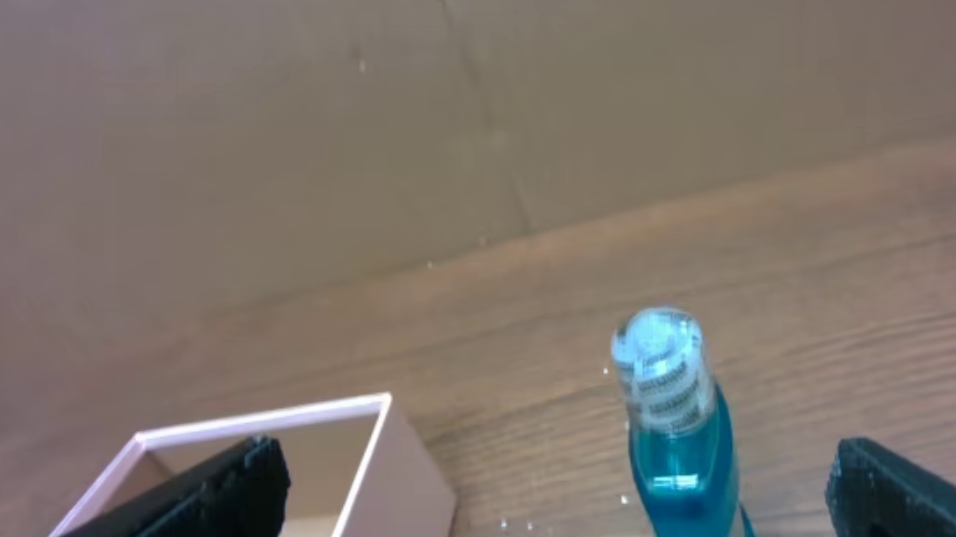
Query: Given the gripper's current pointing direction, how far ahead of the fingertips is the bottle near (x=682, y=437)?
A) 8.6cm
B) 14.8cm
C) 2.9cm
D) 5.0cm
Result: A) 8.6cm
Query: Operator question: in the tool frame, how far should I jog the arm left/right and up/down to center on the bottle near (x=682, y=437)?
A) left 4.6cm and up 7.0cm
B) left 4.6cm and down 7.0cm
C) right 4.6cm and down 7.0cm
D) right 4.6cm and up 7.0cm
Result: C) right 4.6cm and down 7.0cm
